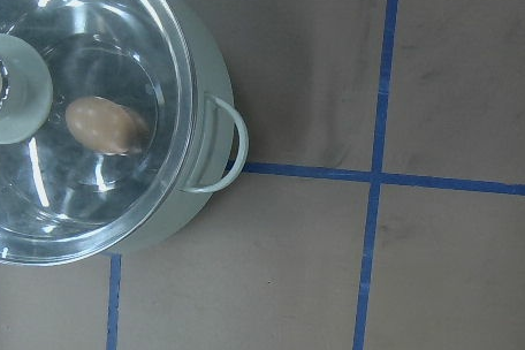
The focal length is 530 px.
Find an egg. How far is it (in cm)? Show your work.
Position in the image: (108, 128)
Endpoints: (98, 151), (114, 103)
Span in the image = √((114 - 98)² + (151 - 103)²) = 51 px
Actual span ≈ 4.0 cm
Distance from the camera = focal length · actual span / span in the image = 530 · 4.0 / 51 = 41.6 cm
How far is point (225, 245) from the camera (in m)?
0.51
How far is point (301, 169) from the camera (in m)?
0.50
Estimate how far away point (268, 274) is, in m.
0.51
